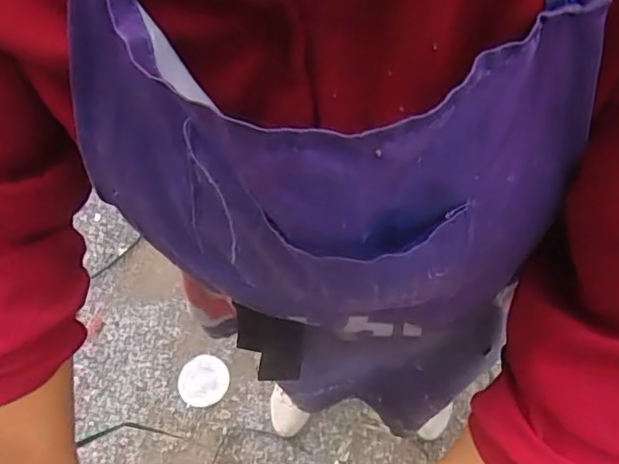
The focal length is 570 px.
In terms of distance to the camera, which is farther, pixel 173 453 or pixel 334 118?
pixel 173 453

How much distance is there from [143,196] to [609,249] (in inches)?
8.69

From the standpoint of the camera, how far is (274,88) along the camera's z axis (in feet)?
0.769

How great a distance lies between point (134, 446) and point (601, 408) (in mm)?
1204

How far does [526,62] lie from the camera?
0.583ft

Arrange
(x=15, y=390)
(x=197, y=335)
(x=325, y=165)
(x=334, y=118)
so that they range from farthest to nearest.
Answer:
(x=197, y=335)
(x=15, y=390)
(x=334, y=118)
(x=325, y=165)

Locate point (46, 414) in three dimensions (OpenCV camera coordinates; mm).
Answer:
(-184, 128, 410)

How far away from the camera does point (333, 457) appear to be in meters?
1.225

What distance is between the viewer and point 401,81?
19.8cm

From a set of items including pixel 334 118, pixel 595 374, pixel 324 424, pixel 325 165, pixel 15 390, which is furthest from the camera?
pixel 324 424

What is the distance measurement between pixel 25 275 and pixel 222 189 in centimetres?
19.5

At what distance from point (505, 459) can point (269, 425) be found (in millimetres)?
1039

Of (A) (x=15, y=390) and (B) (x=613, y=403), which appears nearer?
(B) (x=613, y=403)

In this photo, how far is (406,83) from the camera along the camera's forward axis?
198 millimetres

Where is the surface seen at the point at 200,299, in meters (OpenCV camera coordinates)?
(-0.126, 0.078, 0.665)

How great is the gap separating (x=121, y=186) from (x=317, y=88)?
0.130 m

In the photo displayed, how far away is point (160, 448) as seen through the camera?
4.206 ft

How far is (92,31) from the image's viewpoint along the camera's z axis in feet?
0.752

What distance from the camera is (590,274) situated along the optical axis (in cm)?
25.7

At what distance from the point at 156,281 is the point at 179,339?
164mm

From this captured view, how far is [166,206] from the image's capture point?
0.285 m

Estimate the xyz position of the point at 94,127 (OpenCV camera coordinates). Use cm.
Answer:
(-9.8, -4.8, 26.5)

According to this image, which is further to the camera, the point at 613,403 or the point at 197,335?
the point at 197,335
